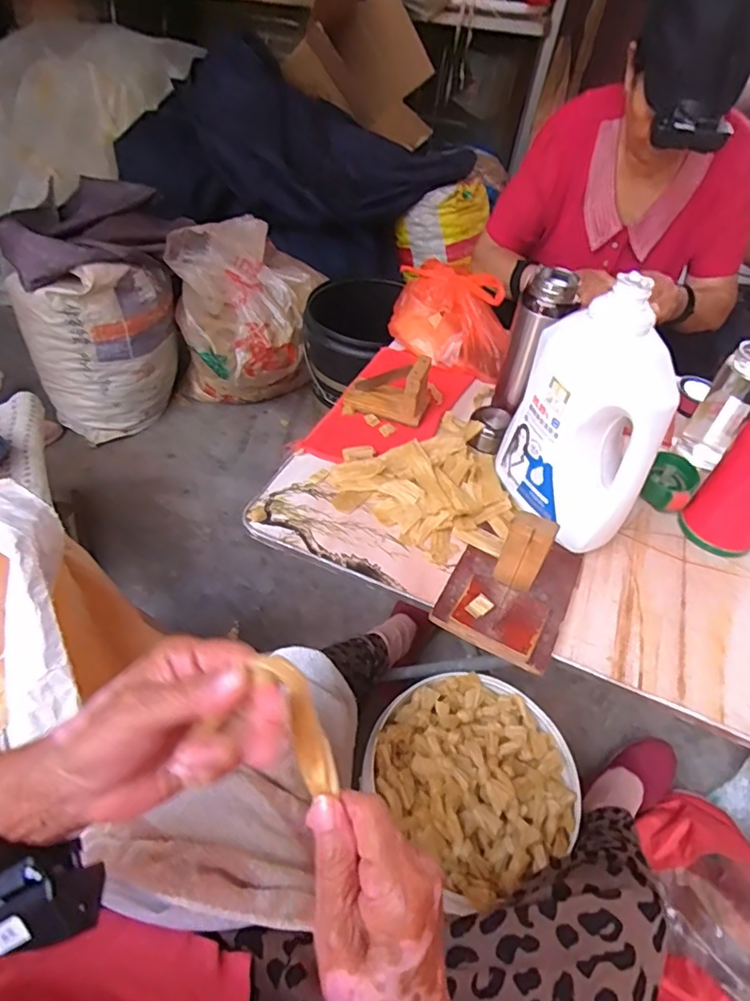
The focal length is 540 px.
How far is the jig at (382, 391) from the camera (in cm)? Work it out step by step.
Endpoints: (341, 397), (432, 396)
True size ≈ 12.3 cm
Size in pixels = sqrt((432 - 341)^2 + (397 - 396)^2) = 91 px
Distance = focal length * true size / size in pixels = 540 * 12.3 / 91 = 73.0 cm
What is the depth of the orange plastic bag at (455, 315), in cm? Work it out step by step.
Endpoints: (394, 306), (509, 340)
True size ≈ 18.5 cm
Size in pixels = sqrt((509 - 394)^2 + (340 - 306)^2) = 120 px
Distance = focal length * true size / size in pixels = 540 * 18.5 / 120 = 83.2 cm
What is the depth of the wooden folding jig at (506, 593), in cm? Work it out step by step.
Endpoints: (547, 520), (484, 651)
True size ≈ 14.1 cm
Size in pixels = sqrt((547 - 484)^2 + (651 - 520)^2) = 145 px
Distance = focal length * true size / size in pixels = 540 * 14.1 / 145 = 52.5 cm
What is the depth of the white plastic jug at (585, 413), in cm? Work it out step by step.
Endpoints: (651, 283), (556, 540)
True size ≈ 27.1 cm
Size in pixels = sqrt((651 - 556)^2 + (540 - 283)^2) = 274 px
Distance = focal length * true size / size in pixels = 540 * 27.1 / 274 = 53.4 cm
